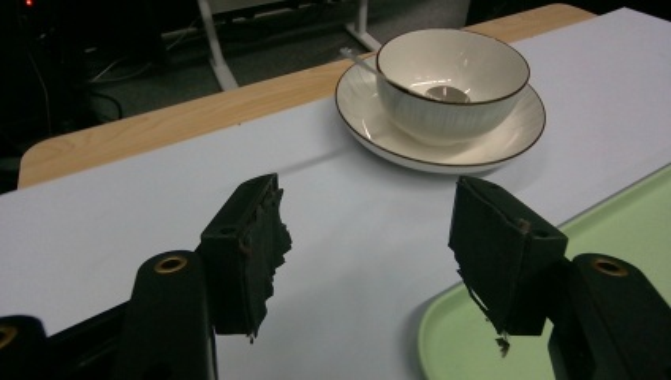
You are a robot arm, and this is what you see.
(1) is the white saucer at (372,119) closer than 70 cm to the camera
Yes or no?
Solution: yes
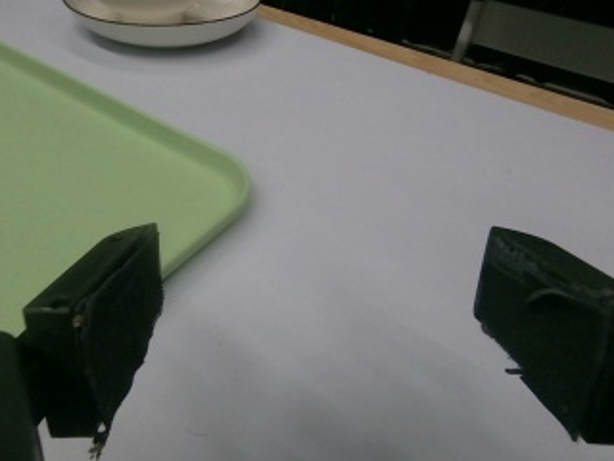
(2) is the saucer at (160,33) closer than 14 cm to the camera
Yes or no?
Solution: no
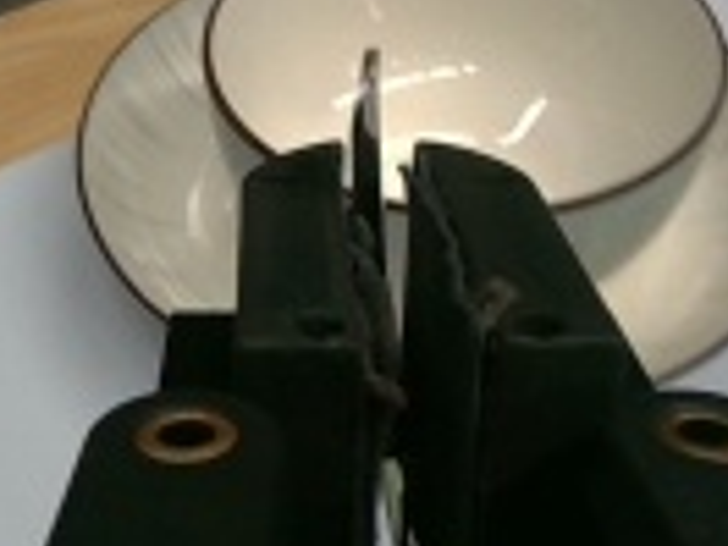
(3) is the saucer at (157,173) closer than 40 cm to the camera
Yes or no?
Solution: yes
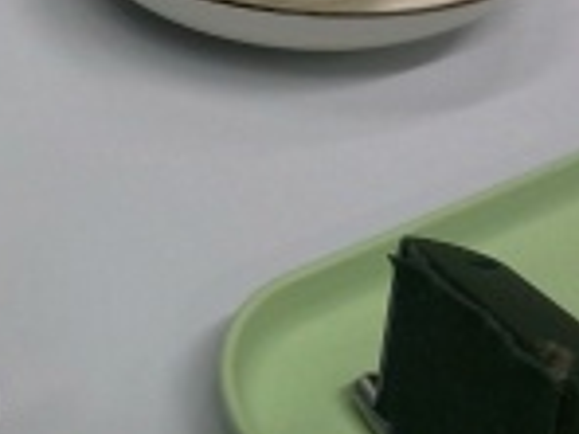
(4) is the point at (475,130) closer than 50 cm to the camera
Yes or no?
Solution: yes
